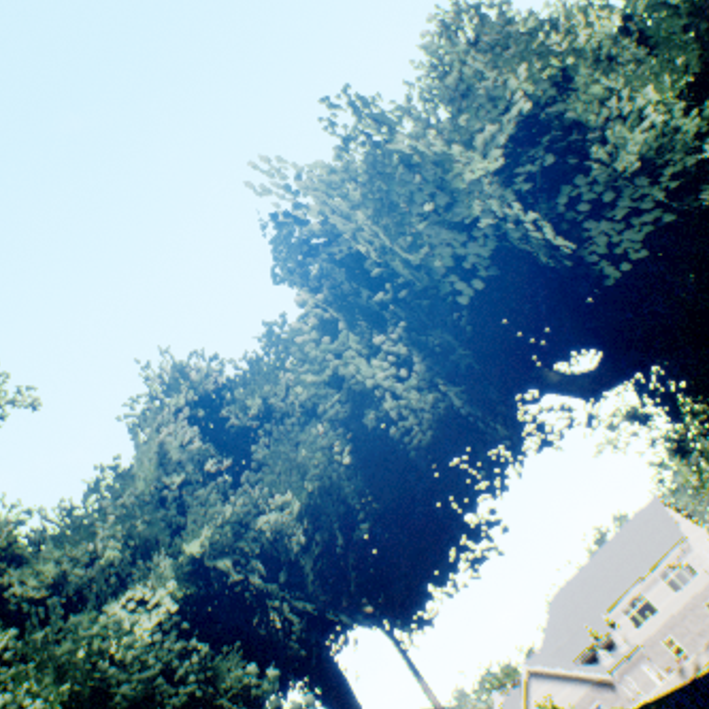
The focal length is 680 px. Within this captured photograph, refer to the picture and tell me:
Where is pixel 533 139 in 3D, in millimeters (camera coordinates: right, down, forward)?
(4807, -5998, 18927)

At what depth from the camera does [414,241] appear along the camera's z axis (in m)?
17.4

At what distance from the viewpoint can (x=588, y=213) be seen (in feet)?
61.5

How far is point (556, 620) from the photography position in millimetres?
77581

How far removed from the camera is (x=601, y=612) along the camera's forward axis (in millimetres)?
72840

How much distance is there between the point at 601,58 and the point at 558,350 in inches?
535

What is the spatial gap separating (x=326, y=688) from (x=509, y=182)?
34071mm

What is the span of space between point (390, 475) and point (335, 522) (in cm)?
421

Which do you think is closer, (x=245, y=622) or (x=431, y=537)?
(x=245, y=622)

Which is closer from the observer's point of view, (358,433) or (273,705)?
(273,705)

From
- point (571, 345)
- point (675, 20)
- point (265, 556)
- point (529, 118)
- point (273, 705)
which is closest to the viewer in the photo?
point (529, 118)

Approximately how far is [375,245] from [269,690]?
2078 cm

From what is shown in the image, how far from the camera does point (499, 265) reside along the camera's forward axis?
20.0 metres

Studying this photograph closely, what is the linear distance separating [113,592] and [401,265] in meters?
24.3

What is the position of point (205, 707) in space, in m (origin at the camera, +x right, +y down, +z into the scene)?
(-5.99, 13.42, 28.01)

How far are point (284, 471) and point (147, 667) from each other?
1100cm

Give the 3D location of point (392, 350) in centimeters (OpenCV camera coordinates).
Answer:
(116, -30, 2365)

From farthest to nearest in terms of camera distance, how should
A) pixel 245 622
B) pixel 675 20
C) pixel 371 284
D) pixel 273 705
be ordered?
pixel 245 622, pixel 273 705, pixel 371 284, pixel 675 20

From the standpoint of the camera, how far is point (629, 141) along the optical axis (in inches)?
716

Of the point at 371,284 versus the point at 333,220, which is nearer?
the point at 333,220

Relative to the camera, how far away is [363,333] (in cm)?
2701

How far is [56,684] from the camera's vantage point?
23.8m

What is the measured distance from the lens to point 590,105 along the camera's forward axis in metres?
20.1
